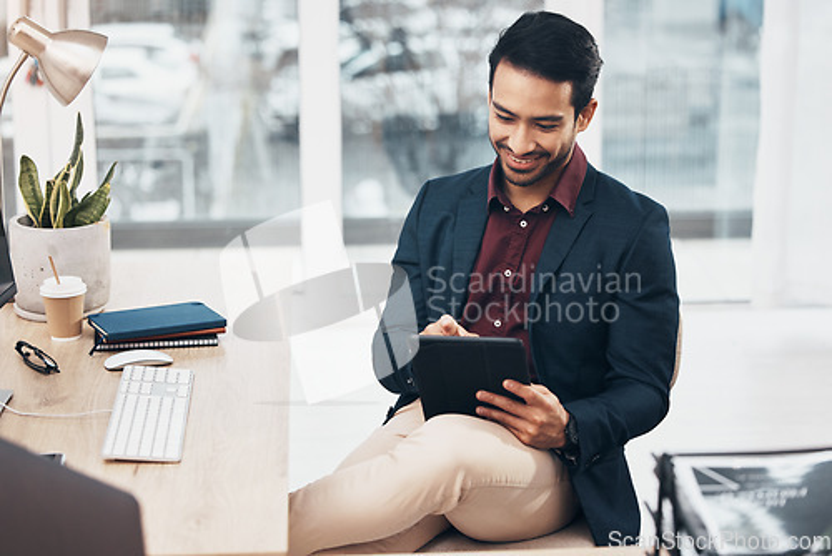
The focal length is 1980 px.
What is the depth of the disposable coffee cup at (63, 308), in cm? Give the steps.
Endpoints: (63, 276), (63, 340)
Physical size ≈ 10.7 cm
Size in pixels = 340 − 276 = 64 px
Distance from the camera = focal length × physical size / size in pixels = 1980 × 10.7 / 64 = 331.0 cm
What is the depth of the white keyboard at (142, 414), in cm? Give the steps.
Endpoints: (147, 366), (147, 462)
Physical size ≈ 14.4 cm
Size in pixels = 462 − 366 = 96 px
Distance from the camera = focal length × physical size / size in pixels = 1980 × 14.4 / 96 = 297.0 cm
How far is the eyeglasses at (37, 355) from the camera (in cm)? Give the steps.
Endpoints: (16, 342), (58, 373)
Physical size ≈ 8.4 cm
Size in pixels = √((58 − 16)² + (373 − 342)²) = 52 px
Distance from the camera = focal length × physical size / size in pixels = 1980 × 8.4 / 52 = 319.8 cm
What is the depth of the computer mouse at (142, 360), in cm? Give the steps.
Endpoints: (103, 364), (172, 357)
Physical size ≈ 11.1 cm
Size in pixels = √((172 − 103)² + (364 − 357)²) = 69 px
Distance from the camera = focal length × physical size / size in pixels = 1980 × 11.1 / 69 = 318.5 cm
